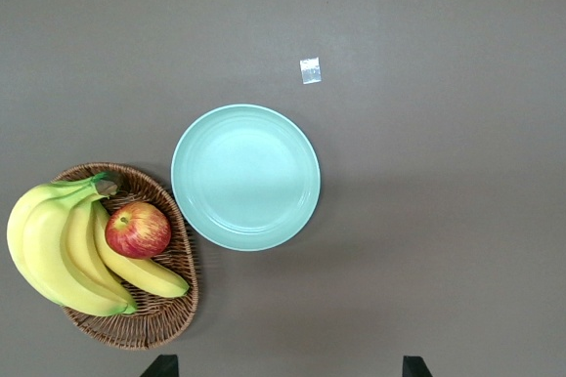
**Question:** To push the apple @ (138,231) away from the small pale scrap @ (309,65), should I put my hand on the left or right side of the apple @ (138,231), as seen from the camera?
**Answer:** right

**Question:** If a gradient fades the image to black at its bottom edge, which of the apple @ (138,231) or the small pale scrap @ (309,65) would be dimmed more?
**Answer:** the apple

